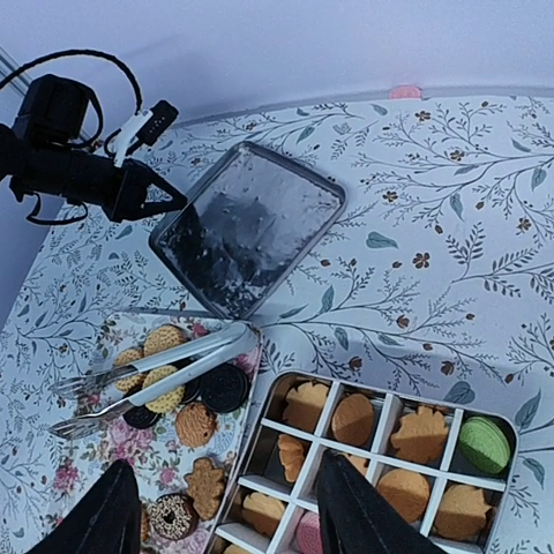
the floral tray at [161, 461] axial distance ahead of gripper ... 173 mm
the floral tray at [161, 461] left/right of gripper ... left
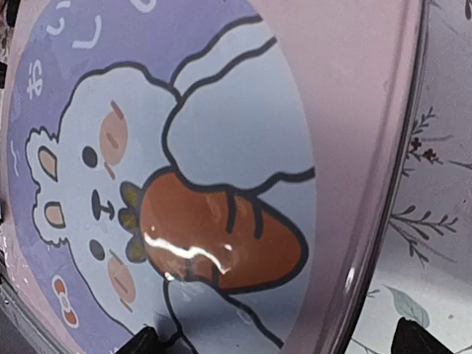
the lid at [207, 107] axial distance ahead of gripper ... 14 mm
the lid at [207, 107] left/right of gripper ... left
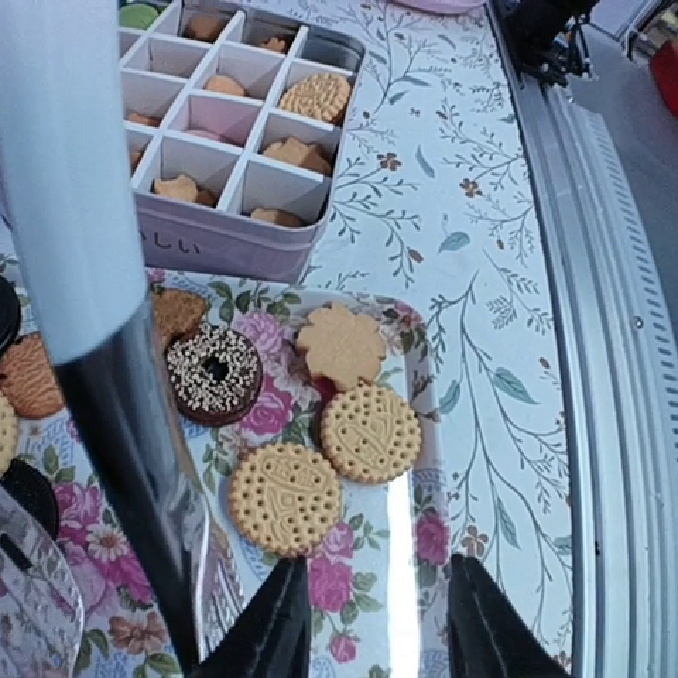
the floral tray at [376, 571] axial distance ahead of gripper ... 72 mm
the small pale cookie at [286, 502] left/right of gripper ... left
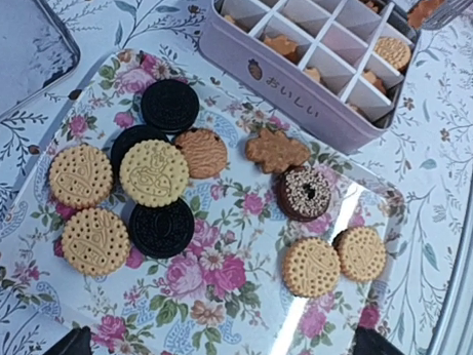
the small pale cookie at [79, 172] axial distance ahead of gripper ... 150 mm
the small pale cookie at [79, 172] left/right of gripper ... left
